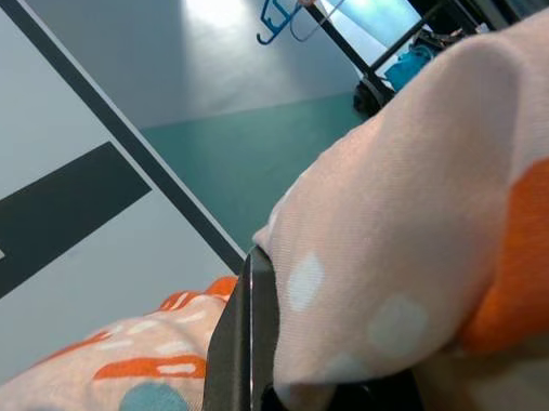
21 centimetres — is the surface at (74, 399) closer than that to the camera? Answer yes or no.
Yes
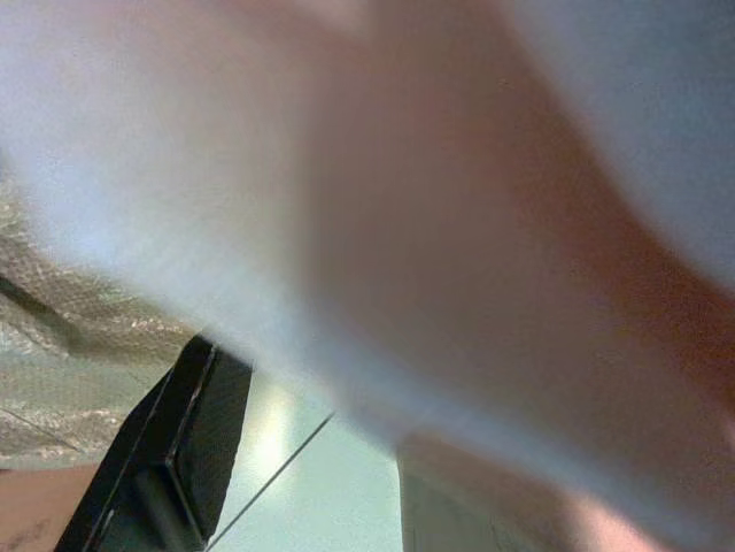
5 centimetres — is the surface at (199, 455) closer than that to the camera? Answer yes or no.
No
